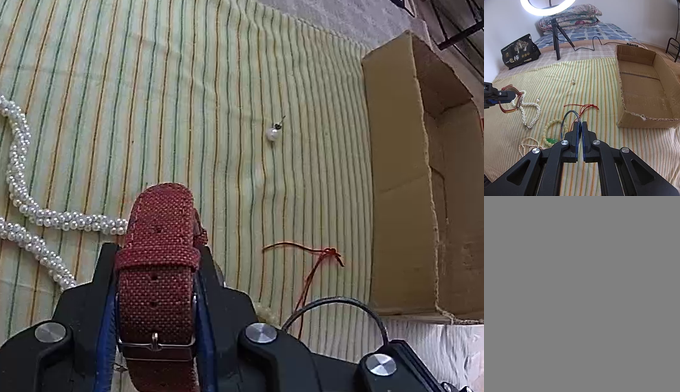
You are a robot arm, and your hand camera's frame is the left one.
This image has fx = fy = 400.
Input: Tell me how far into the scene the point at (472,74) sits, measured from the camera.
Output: 191.2 cm
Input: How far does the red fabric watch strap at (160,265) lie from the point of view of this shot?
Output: 9.5 cm
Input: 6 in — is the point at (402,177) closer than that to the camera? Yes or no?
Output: No
